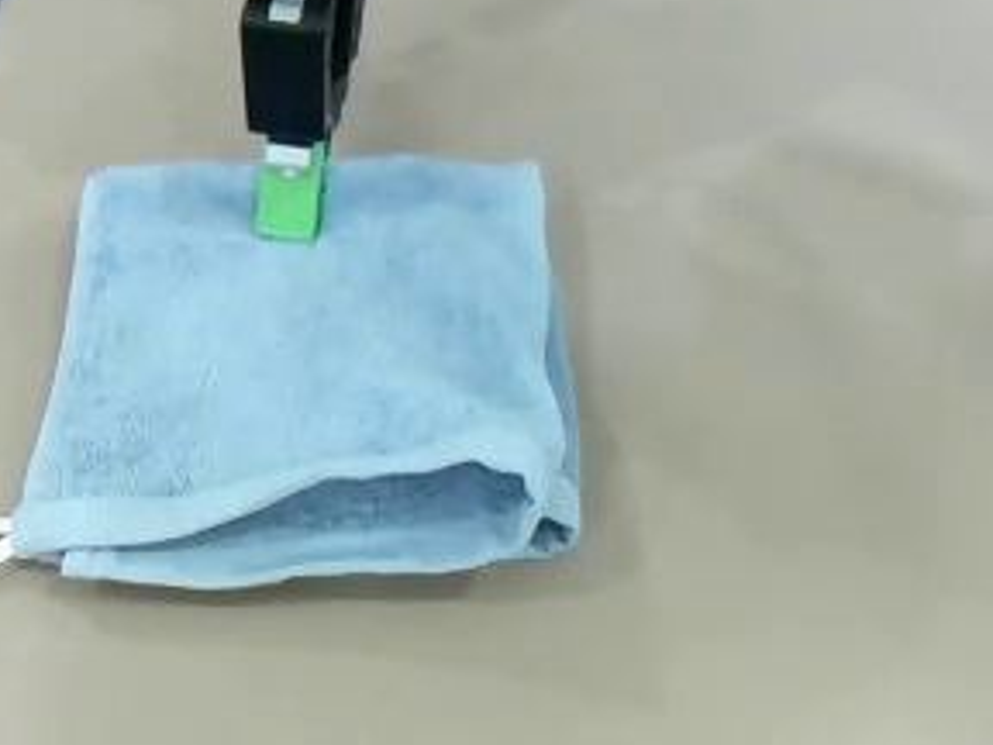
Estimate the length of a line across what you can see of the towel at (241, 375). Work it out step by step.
Physical size ≈ 18.3 cm
Opposite edges: (54, 382), (567, 363)
Size in pixels = sqrt((567 - 54)^2 + (382 - 363)^2) = 513 px
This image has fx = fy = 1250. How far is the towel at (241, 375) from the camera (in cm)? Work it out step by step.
Depth = focal length * physical size / size in pixels = 1250 * 18.3 / 513 = 44.6 cm
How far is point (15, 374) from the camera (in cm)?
44.5
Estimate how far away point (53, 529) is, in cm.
39.2
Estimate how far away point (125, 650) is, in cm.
38.1
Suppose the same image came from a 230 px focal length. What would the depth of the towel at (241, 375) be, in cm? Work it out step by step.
Depth = focal length * physical size / size in pixels = 230 * 18.3 / 513 = 8.2 cm
